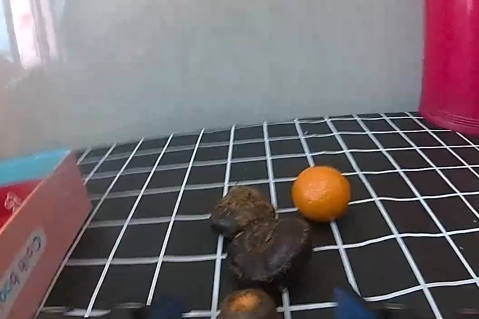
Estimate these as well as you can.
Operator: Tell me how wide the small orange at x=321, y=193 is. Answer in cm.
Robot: About 4.1 cm
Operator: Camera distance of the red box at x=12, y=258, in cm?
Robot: About 15.8 cm
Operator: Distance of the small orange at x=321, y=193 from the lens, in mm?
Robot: About 222 mm
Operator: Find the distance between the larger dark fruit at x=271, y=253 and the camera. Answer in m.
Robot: About 0.175 m
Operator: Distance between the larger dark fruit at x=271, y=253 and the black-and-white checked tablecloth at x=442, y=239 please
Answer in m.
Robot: About 0.125 m
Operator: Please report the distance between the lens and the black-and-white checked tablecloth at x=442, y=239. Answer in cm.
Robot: About 20.9 cm
